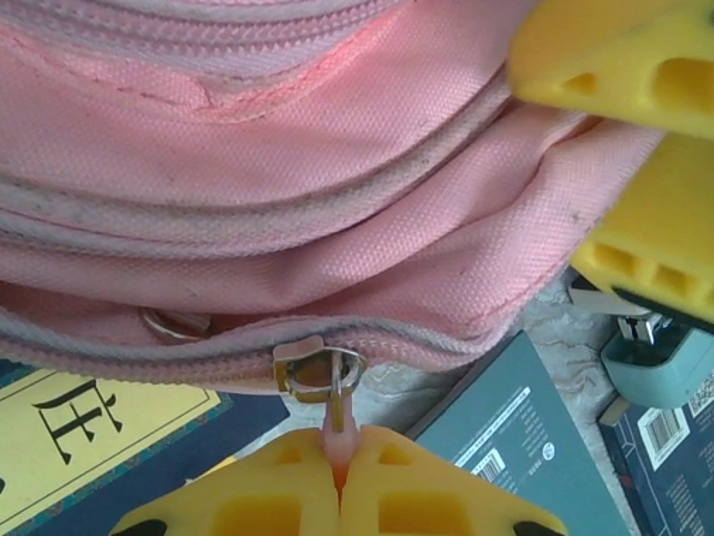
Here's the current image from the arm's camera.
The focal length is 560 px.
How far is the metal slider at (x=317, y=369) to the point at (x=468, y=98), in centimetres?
Approximately 4.7 cm
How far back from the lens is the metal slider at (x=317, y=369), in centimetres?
Approximately 8.3 cm
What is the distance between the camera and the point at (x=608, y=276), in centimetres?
Approximately 12.7 cm
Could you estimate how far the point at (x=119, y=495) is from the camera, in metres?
Approximately 0.135 m
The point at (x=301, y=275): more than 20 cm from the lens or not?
No
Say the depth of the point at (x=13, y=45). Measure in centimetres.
Approximately 6.3 cm
